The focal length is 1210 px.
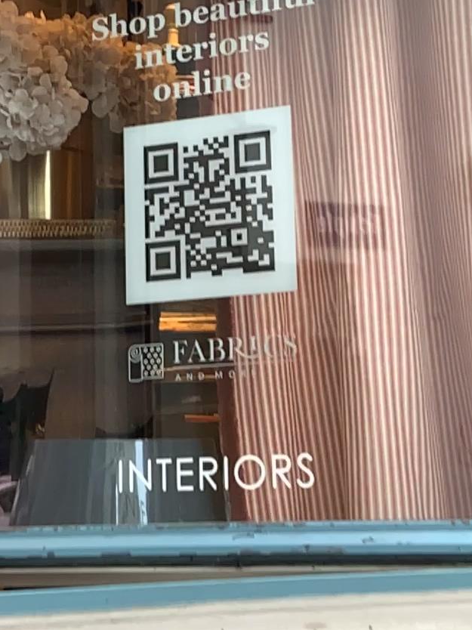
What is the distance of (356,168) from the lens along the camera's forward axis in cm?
138

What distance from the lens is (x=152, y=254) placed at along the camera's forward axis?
137cm

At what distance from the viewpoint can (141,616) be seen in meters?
0.95

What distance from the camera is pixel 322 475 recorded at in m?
1.42

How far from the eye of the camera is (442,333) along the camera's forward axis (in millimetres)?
1419

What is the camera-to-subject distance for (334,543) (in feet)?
3.85

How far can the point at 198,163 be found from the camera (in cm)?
136

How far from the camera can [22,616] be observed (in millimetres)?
948

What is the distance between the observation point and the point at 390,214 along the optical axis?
1381mm
